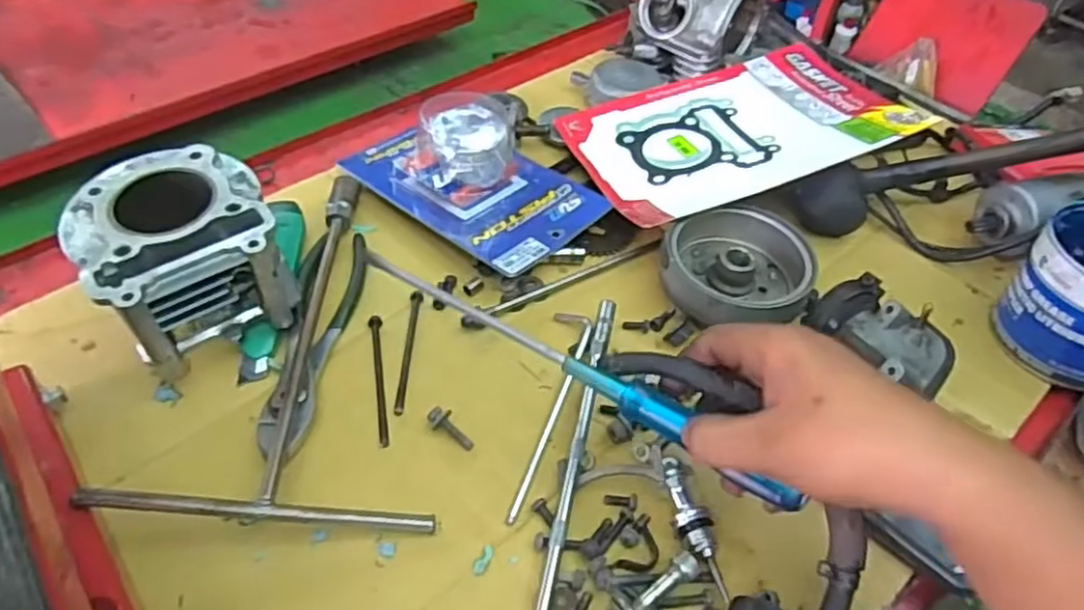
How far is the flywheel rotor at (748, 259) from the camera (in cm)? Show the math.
Opposite edges: (661, 266), (818, 266)
Physical span parallel to the image plane: about 11.6 cm
Span in the image = 818 - 661 = 157 px
Focal length: about 720 px
Distance = focal length * physical span / span in the image = 720 * 11.6 / 157 = 53.2 cm
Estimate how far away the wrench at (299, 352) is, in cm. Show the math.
Opposite edges: (350, 177), (75, 504)
Physical span parallel to the image plane: about 29.3 cm
Span in the image = sqrt((350 - 75)^2 + (504 - 177)^2) = 427 px
Distance = focal length * physical span / span in the image = 720 * 29.3 / 427 = 49.4 cm
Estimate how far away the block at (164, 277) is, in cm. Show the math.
Opposite edges: (88, 180), (182, 377)
Physical span parallel to the image plane: about 14.4 cm
Span in the image = sqrt((182 - 88)^2 + (377 - 180)^2) = 218 px
Distance = focal length * physical span / span in the image = 720 * 14.4 / 218 = 47.6 cm
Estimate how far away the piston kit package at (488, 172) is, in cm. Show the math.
Opposite edges: (420, 106), (568, 244)
Physical span parallel to the image plane: about 16.4 cm
Span in the image = sqrt((568 - 420)^2 + (244 - 106)^2) = 202 px
Distance = focal length * physical span / span in the image = 720 * 16.4 / 202 = 58.5 cm
